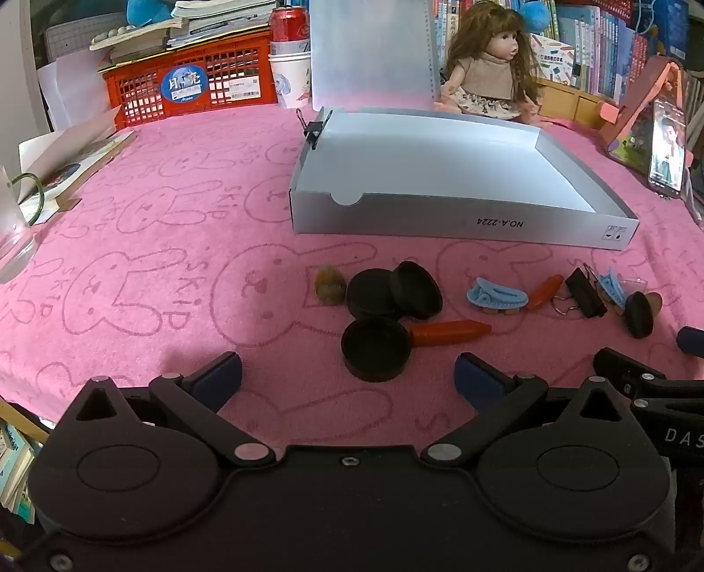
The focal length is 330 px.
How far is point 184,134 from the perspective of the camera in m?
0.42

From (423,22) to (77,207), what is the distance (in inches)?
24.01

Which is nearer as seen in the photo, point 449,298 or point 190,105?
point 449,298

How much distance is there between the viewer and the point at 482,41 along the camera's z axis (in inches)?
16.08

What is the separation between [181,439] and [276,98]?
603 mm

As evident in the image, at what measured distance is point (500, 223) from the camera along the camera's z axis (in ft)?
0.71

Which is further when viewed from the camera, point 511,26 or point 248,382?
point 511,26

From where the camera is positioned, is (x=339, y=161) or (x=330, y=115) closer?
(x=339, y=161)

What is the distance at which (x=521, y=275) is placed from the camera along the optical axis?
0.666 ft

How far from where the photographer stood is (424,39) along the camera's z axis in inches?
18.06

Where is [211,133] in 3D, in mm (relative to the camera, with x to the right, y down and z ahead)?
(-200, -207, 413)

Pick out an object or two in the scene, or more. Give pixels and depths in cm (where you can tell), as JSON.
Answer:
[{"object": "red can", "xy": [288, 24], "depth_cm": 39.0}, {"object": "empty grey cardboard box", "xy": [457, 222], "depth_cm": 21.7}, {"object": "black binder clip", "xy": [585, 292], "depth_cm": 17.8}, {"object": "glass", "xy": [13, 229]}, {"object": "red basket", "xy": [189, 81], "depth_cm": 49.5}]

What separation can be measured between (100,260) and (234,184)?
14.2cm

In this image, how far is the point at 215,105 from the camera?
0.53 m

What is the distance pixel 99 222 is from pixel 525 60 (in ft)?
2.22

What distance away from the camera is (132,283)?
194 mm

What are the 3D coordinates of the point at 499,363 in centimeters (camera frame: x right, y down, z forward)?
(7.9, 4.5, 15.7)

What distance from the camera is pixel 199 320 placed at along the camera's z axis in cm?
17.5
